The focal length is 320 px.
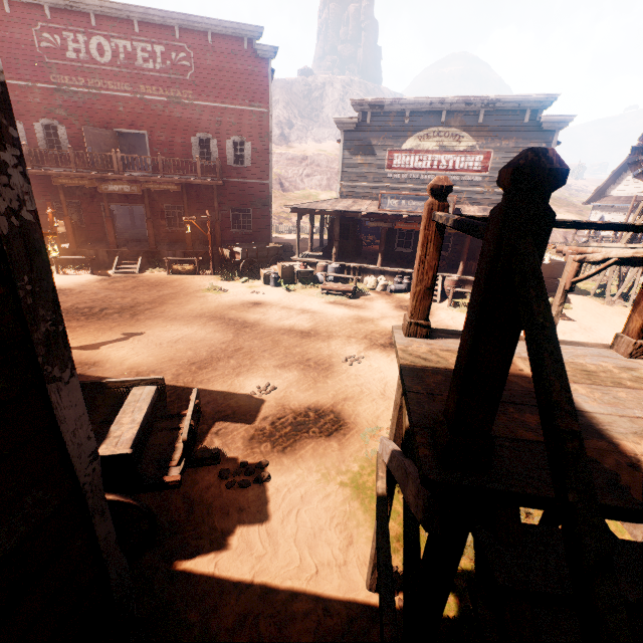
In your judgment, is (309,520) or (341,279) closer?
(309,520)

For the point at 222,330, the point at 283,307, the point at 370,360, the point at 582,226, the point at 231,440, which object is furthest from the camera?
the point at 283,307

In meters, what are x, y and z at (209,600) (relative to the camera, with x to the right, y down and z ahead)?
(-1.29, 3.21, 3.70)

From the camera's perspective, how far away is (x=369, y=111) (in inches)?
639

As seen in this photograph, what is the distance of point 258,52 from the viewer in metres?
18.3

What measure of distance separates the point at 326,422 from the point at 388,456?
13.9 feet

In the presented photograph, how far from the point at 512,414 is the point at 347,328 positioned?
989 cm

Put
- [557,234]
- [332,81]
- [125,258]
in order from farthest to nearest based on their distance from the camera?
[332,81], [557,234], [125,258]

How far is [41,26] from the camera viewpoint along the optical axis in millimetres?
16188

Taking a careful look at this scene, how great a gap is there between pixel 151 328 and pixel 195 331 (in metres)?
1.49

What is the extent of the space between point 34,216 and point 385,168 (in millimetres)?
17988

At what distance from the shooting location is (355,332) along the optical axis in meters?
11.3

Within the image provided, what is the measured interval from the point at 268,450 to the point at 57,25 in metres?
23.7

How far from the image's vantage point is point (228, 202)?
21.0 metres

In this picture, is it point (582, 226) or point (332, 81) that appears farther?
point (332, 81)

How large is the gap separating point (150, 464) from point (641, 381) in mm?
5079

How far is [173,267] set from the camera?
17.0 metres

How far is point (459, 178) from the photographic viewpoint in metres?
16.1

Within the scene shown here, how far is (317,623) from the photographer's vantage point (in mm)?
3545

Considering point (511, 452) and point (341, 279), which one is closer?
point (511, 452)

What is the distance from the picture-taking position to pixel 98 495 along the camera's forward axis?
1.82 metres

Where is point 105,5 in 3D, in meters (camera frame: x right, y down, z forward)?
(-10.85, -15.91, 16.19)

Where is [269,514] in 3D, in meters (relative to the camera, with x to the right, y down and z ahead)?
(-0.76, 2.84, 4.72)
